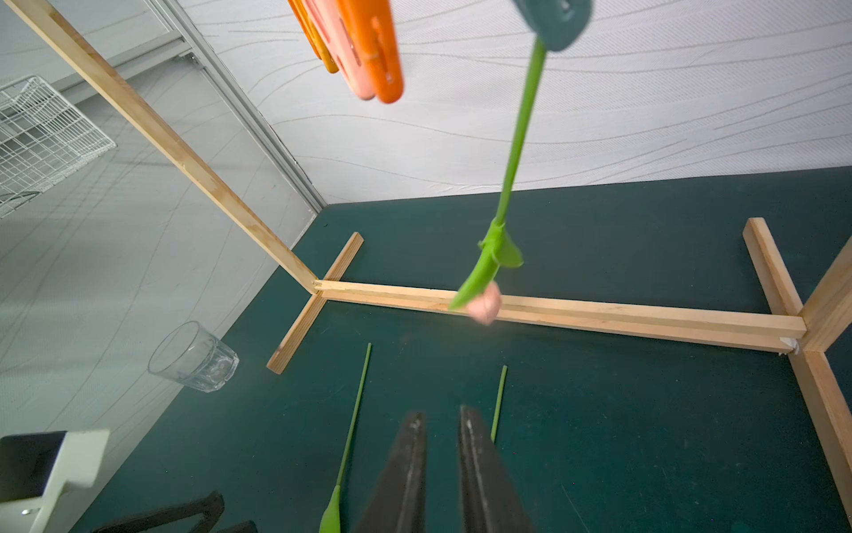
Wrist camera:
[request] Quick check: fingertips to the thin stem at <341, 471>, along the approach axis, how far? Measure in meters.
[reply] 0.136 m.
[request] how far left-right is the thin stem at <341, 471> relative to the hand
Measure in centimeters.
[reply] Left: 10.6 cm.
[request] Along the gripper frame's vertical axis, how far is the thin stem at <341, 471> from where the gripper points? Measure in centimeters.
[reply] Down: 25.6 cm.
